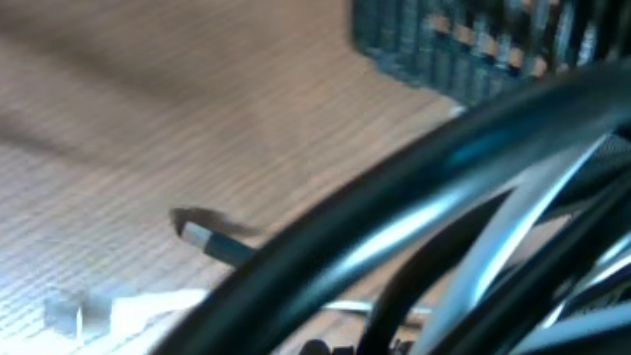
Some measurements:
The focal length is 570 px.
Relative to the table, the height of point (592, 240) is 224 mm.
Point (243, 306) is 207 mm above the table.
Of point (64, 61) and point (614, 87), point (64, 61) is lower.
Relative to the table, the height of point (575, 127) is 226 mm.
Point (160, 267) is 0 mm above the table.
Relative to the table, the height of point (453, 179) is 219 mm.
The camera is 255 mm above the table.
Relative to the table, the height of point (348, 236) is 213 mm.
